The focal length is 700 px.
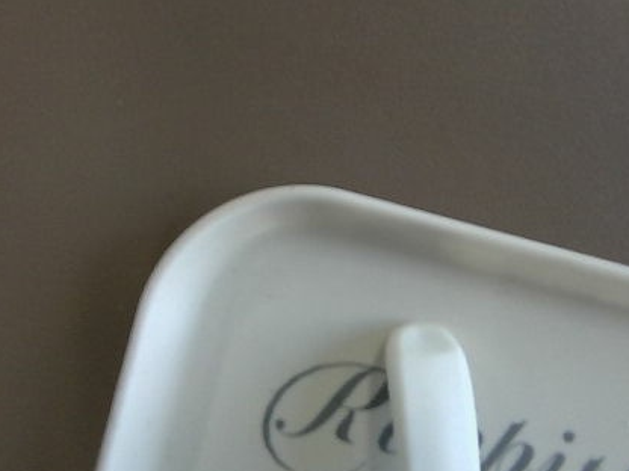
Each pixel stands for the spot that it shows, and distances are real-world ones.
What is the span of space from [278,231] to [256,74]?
0.036 m

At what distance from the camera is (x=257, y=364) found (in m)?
0.156

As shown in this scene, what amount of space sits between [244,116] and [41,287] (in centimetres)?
6.0

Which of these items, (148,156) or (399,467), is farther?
(148,156)

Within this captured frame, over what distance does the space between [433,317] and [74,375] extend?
8.1 cm

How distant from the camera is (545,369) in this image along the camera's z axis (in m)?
0.149

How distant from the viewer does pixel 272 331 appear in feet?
0.509

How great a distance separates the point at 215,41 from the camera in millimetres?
157

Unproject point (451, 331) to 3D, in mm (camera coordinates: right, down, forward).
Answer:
(30, 21, 151)

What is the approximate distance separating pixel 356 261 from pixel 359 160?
0.89 inches

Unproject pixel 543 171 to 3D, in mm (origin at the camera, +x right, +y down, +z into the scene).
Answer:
(50, -14, 150)

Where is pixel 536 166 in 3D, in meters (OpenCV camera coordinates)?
(0.049, -0.015, 0.150)

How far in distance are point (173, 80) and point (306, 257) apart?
0.163 feet

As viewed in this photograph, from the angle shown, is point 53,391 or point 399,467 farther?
point 53,391

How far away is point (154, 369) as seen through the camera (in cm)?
15.1

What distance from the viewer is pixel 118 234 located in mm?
161

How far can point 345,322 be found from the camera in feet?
0.503

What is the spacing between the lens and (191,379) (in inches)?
6.14

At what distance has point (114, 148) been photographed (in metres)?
0.161

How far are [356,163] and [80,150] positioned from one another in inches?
2.43
